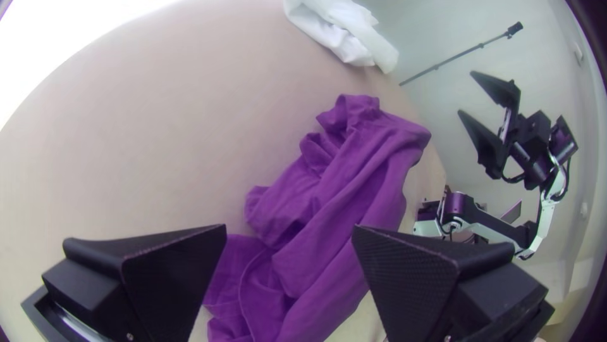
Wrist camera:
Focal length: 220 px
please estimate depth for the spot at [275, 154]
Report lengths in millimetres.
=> I'd say 292 millimetres.
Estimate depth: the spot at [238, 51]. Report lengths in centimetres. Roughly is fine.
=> About 29 centimetres.
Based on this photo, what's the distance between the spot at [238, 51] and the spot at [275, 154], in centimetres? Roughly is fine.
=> roughly 17 centimetres
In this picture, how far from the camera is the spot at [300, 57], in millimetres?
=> The depth is 352 millimetres.
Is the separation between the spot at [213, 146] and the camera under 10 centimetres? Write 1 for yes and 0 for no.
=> 0
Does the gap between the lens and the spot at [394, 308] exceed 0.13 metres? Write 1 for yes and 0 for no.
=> 0
